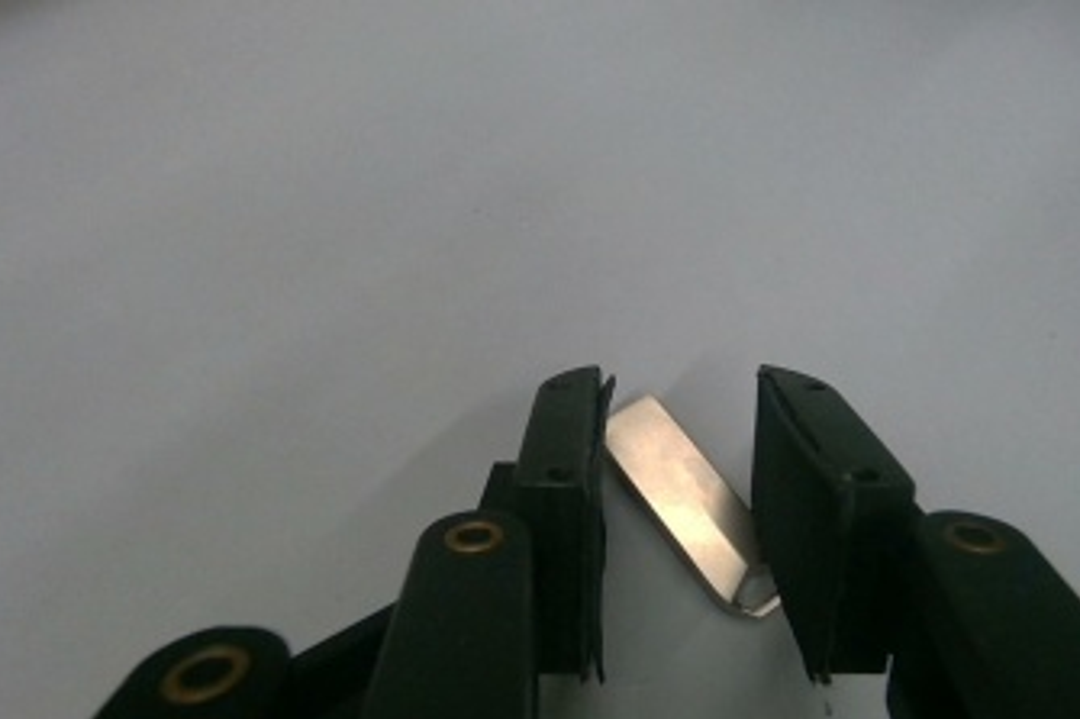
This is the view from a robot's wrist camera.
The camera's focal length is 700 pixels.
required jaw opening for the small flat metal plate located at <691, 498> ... 12 millimeters
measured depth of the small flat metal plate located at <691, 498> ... 109 millimeters
